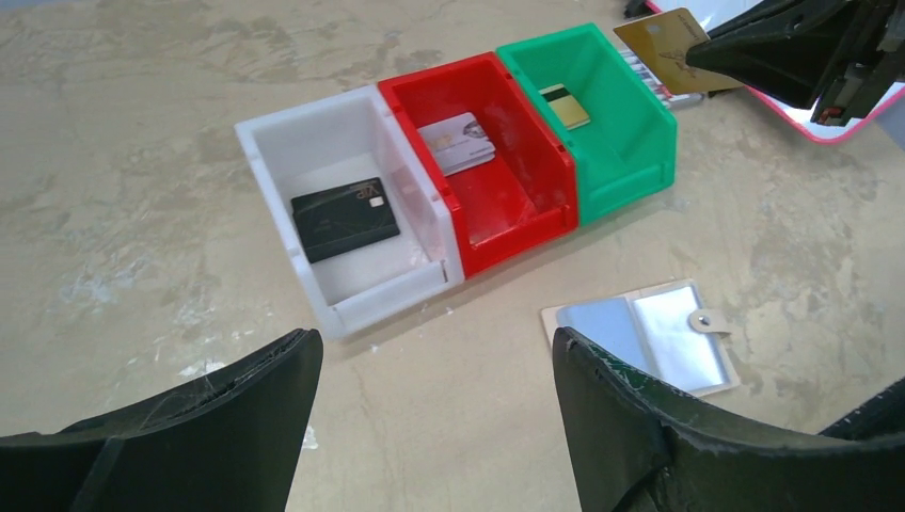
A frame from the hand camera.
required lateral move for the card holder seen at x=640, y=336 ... right
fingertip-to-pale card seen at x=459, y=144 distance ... 0.345 m
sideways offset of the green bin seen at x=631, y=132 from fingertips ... right 0.183 m
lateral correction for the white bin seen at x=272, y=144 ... left
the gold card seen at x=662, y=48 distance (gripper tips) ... 0.280 m
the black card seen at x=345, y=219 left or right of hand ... left
